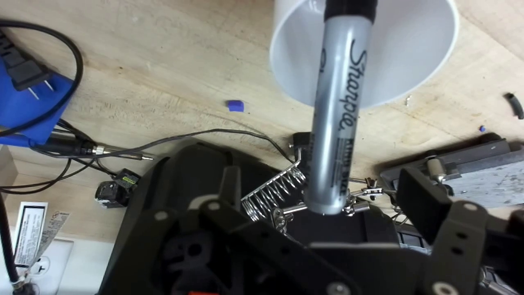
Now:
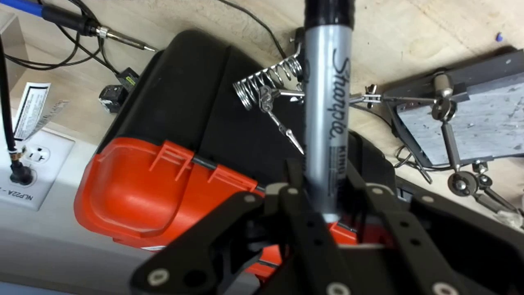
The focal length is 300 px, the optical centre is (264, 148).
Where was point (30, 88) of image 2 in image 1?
[25, 208]
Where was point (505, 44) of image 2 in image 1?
[488, 132]
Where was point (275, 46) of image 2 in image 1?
[273, 146]
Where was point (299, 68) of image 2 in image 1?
[302, 177]
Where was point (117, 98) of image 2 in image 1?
[115, 196]
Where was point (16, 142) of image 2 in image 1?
[17, 269]
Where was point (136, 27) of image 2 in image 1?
[133, 142]
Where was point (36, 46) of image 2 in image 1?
[27, 160]
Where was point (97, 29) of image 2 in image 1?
[93, 150]
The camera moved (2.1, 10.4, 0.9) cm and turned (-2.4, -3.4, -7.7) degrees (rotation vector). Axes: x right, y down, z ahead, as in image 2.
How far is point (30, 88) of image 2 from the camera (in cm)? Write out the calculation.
Match in image 1: (25, 208)
Lens distortion: small
With the camera's turn undone = (25, 208) rotated by (2.4, 3.4, 7.7) degrees = (49, 163)
Shift in y = 163 - 88 = 75 px
Pixels from centre = 163 - 148 = 15 px
Depth = (focal length · move down - pixels from centre · move ahead) / shift = (300 · 10.4 - 15 · 0.9) / 75 = (3120 - 13.5) / 75 = 3106.5 / 75 = 41.4 cm
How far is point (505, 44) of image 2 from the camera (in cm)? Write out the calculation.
Match in image 1: (488, 132)
Lens distortion: small
With the camera's turn undone = (488, 132) rotated by (2.4, 3.4, 7.7) degrees = (518, 151)
Shift in y = 151 - 44 = 107 px
Pixels from centre = 151 - 148 = 3 px
Depth = (focal length · move down - pixels from centre · move ahead) / shift = (300 · 10.4 - 3 · 0.9) / 107 = (3120 - 2.7) / 107 = 3117.3 / 107 = 29.1 cm
